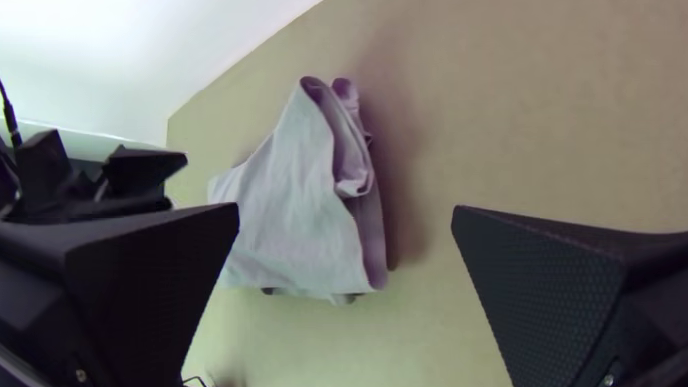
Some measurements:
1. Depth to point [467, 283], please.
~26cm.
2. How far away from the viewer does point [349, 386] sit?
~35cm.
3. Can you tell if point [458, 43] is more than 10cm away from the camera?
Yep.
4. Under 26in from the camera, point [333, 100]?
Yep.
